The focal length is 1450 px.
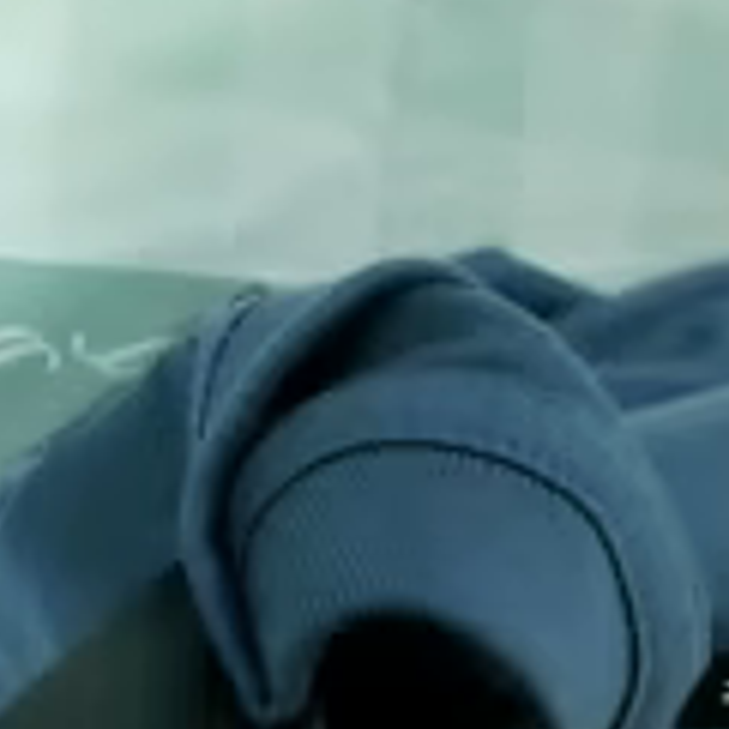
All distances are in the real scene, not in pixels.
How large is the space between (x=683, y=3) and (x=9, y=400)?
0.205m

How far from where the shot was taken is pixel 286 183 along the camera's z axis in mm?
334

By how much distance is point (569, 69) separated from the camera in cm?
36.9

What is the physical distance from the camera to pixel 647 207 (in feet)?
1.261

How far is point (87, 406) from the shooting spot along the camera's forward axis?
31.5 cm

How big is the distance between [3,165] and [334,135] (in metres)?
0.079

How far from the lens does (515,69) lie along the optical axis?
36.1cm

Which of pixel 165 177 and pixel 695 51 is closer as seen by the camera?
pixel 165 177

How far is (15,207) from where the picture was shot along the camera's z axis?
30.5 centimetres

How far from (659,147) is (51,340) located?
171mm

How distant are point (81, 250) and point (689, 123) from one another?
0.559ft

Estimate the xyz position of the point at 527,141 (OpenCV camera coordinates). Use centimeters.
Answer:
(4.1, -5.6, 36.5)

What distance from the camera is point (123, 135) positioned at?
0.315 meters

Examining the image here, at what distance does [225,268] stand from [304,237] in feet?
0.069

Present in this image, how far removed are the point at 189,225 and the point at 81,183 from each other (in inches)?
1.05

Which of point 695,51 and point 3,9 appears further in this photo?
point 695,51

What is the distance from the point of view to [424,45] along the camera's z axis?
0.349 meters

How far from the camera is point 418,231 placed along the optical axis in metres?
0.352

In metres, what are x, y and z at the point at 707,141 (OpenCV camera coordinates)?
(0.091, -0.060, 0.392)

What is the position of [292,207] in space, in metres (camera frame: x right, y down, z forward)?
(-0.017, -0.036, 0.335)
